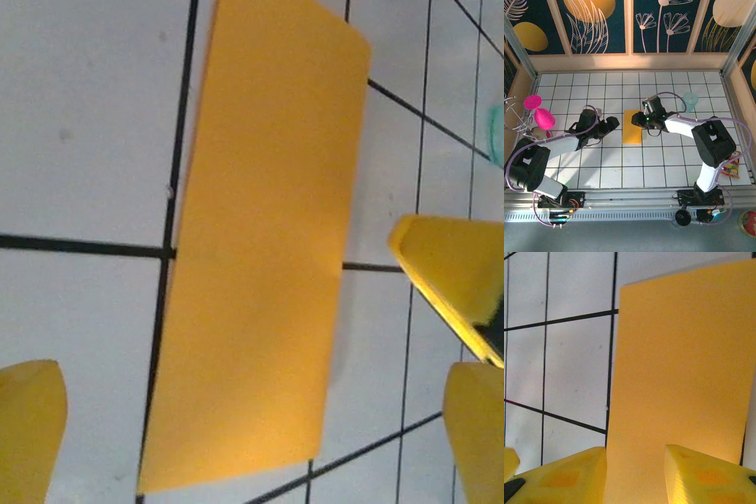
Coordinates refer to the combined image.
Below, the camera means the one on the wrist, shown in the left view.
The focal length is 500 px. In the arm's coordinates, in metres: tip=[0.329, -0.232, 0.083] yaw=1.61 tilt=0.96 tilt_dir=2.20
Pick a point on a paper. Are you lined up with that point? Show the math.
Paper: pixel (261, 251)
Going straight down, the gripper lands at: (55, 327)
Error right in the picture ≈ 0.089 m
Error up in the picture ≈ 0.017 m
Picture right, in the arm's axes = (cos(yaw), sin(yaw)) = (cos(1.61), sin(1.61)) = (-0.039, 0.999)
Picture up, in the arm's axes = (-sin(yaw), cos(yaw)) = (-0.999, -0.039)
Move = error right × picture right + error up × picture up = 0.089 × (-0.039, 0.999) + 0.017 × (-0.999, -0.039) = (-0.020, 0.088) m
Goal = tip + move = (0.329, -0.232) + (-0.020, 0.088) = (0.309, -0.144) m
Distance to move = √((-0.020)² + 0.088²) = 0.090 m
Lined up (within 0.02 m)? 0.090 ≥ 0.02, so no
